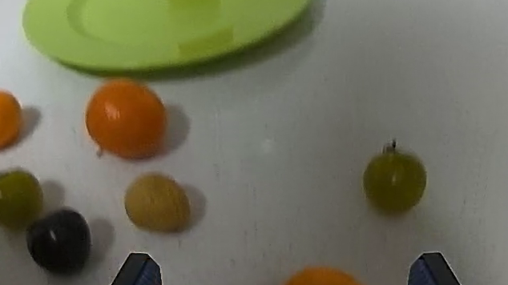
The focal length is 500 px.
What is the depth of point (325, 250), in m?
0.203
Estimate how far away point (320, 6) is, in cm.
36.2
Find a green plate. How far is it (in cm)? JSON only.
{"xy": [110, 13], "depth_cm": 34.5}
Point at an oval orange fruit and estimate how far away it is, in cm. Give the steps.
Location: (123, 114)
Edge pixels: (114, 154), (138, 82)
Apparent span = √((138 - 114)² + (154 - 82)²) = 76 px
Real span ≈ 3.6 cm
Depth = focal length · real span / apparent span = 500 · 3.6 / 76 = 23.7 cm
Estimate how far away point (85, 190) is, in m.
0.224
